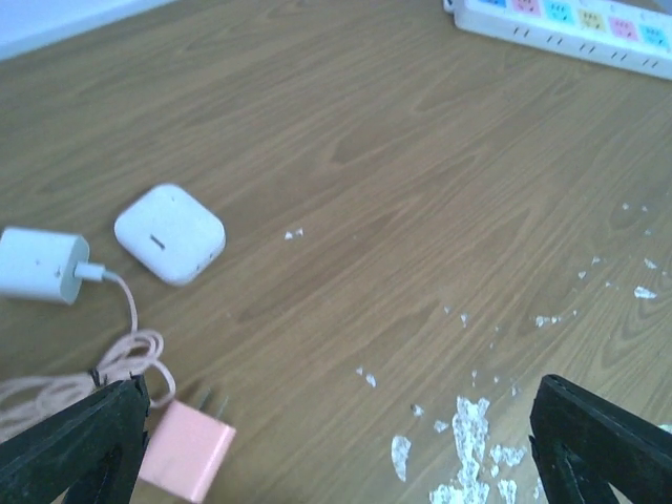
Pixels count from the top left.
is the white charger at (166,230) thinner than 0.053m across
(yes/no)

No.

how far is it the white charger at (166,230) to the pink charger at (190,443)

Approx. 0.140m.

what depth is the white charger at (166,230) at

Approx. 0.286m.

